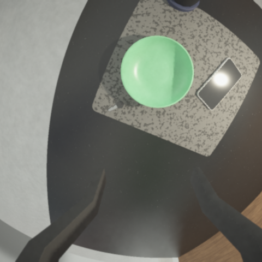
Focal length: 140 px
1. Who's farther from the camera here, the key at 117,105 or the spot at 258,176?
The spot at 258,176.
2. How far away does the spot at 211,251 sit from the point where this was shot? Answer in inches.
Approximately 27.3 inches.
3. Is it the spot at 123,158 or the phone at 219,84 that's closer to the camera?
The phone at 219,84.
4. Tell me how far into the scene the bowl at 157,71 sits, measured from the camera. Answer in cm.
Approximately 34.4 centimeters.
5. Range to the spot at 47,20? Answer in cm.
Approximately 79.7 centimeters.
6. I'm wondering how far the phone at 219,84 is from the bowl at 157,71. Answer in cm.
Approximately 18.5 centimeters.
